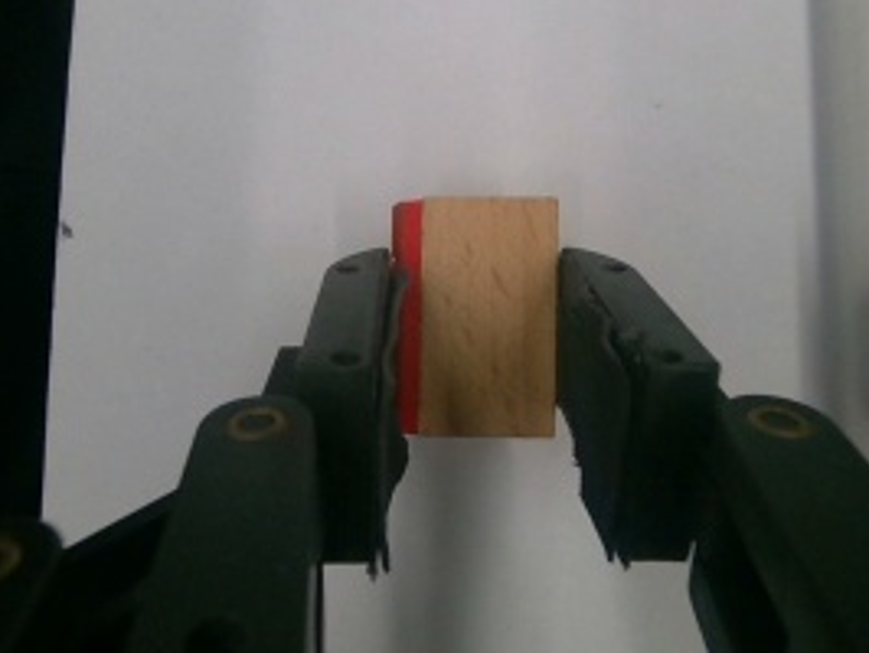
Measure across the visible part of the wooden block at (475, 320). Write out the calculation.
True size ≈ 3.1 cm
Opposite edges: (475, 197), (475, 435)
Size in pixels = 435 − 197 = 238 px
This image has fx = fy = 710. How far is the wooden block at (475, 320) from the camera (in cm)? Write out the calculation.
Depth = focal length × true size / size in pixels = 710 × 3.1 / 238 = 9.2 cm
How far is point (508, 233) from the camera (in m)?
0.090
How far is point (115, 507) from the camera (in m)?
0.133
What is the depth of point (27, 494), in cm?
15.8
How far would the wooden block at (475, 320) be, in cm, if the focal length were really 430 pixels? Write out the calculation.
Depth = focal length × true size / size in pixels = 430 × 3.1 / 238 = 5.6 cm
